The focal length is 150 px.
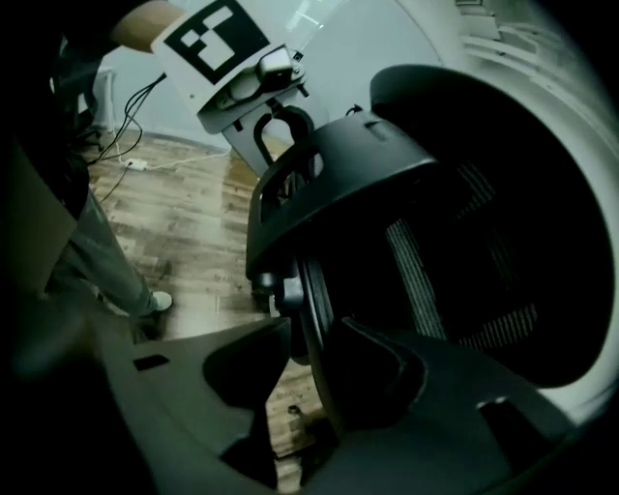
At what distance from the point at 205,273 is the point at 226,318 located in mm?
345

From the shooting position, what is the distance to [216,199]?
1178 millimetres

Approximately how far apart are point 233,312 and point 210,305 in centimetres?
16.2

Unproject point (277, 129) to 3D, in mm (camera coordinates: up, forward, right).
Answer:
(1364, 1400, -403)

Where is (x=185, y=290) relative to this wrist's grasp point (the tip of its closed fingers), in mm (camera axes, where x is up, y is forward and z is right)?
(-232, 646, -816)

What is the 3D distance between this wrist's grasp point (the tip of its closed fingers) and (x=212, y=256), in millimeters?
1118

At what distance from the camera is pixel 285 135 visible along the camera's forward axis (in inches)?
58.61

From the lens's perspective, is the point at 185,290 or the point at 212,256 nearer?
the point at 185,290

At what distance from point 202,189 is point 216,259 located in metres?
0.73

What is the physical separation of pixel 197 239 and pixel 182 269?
0.26 meters

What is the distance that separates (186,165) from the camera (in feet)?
3.70

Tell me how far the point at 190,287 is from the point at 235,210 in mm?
771

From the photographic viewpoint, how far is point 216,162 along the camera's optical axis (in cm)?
136.1

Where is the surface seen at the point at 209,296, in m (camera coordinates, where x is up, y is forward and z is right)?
(-0.331, 0.829, -0.682)

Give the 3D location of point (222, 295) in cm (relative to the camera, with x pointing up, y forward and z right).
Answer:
(-33.4, 88.3, -60.9)

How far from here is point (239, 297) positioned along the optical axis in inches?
36.88

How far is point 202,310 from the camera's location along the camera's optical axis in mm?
763

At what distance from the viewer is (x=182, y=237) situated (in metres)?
0.88

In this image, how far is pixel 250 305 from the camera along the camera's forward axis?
0.95 meters

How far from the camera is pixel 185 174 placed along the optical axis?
1.09 meters

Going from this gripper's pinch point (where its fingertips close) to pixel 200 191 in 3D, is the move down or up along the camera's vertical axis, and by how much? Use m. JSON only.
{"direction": "up", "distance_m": 0.562}

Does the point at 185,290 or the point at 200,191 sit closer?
the point at 185,290

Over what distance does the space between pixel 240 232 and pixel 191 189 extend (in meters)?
0.65
